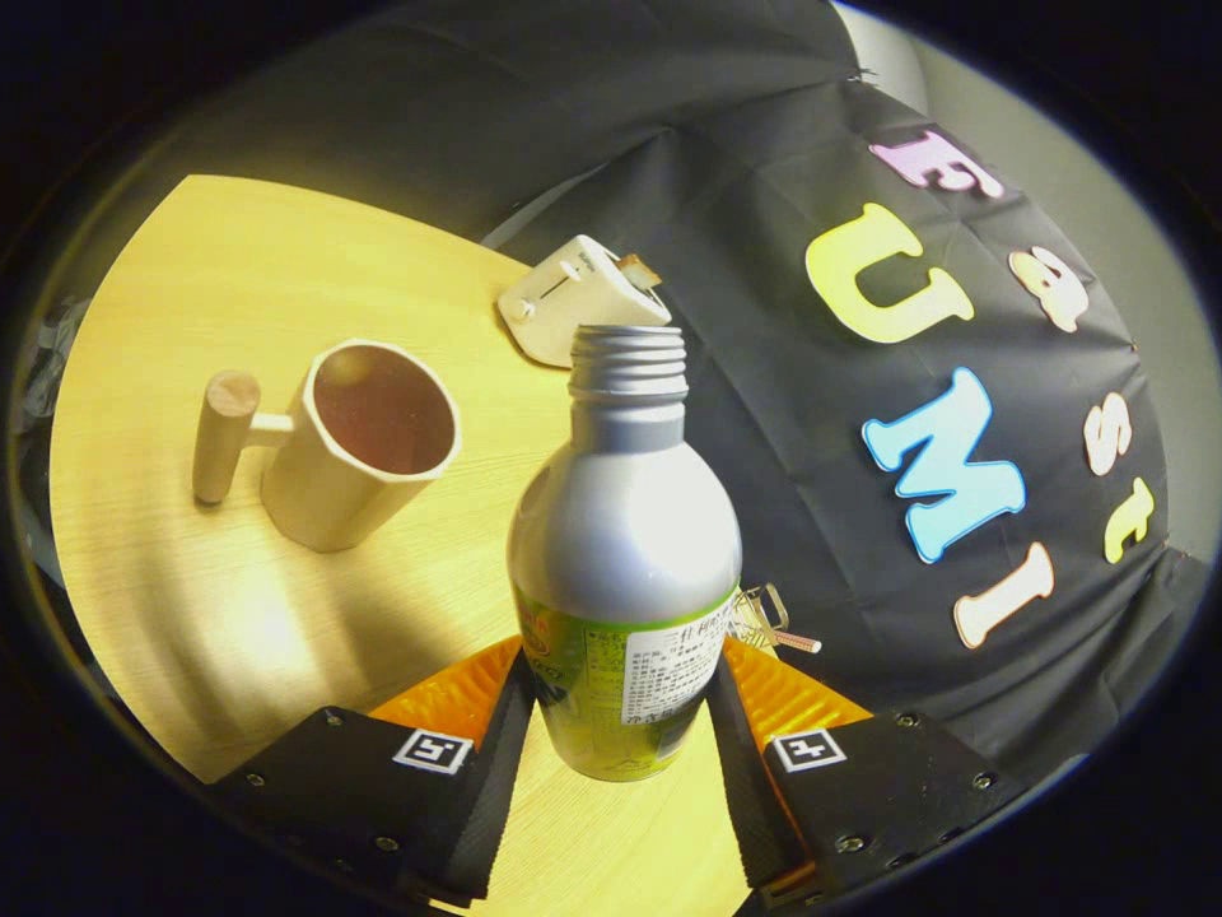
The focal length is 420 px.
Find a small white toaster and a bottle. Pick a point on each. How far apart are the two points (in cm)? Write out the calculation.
Small white toaster: pixel (579, 299), depth: about 44.0 cm
Bottle: pixel (624, 562), depth: about 8.3 cm
Gap in the image plane: about 25.6 cm
Depth gap = 44.0 - 8.3 = 35.7 cm
Total distance = sqrt(gap in the image plane^2 + depth gap^2) = sqrt(25.6^2 + 35.7^2) = 43.9 cm
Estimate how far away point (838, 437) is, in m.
0.68
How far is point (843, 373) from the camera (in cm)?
66.8
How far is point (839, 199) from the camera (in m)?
0.61
